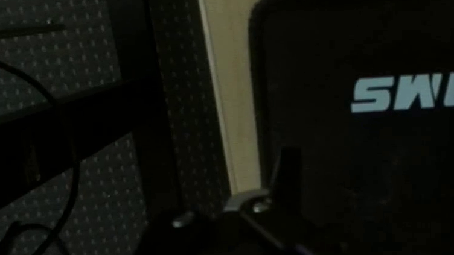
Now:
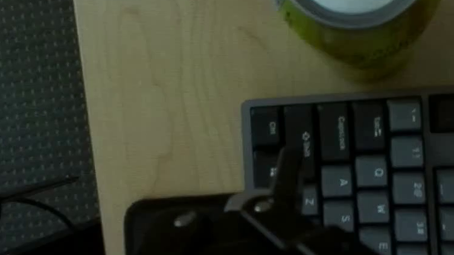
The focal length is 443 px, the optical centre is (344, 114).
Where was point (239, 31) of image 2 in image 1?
out of view
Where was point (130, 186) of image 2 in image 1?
out of view
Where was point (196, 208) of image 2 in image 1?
[373, 7]
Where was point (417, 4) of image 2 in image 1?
out of view
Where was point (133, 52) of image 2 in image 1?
out of view
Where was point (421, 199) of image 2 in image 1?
out of view
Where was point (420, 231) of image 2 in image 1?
out of view
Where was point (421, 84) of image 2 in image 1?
out of view
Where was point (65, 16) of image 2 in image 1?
out of view
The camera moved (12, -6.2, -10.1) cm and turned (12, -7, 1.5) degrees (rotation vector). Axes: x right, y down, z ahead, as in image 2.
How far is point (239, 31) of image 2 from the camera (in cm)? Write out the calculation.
Same point in image 1: out of view, so can't triangulate
Estimated depth ≈ 26.8 cm
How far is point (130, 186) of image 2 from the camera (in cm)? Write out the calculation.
Same point in image 1: out of view, so can't triangulate
Estimated depth ≈ 27.6 cm
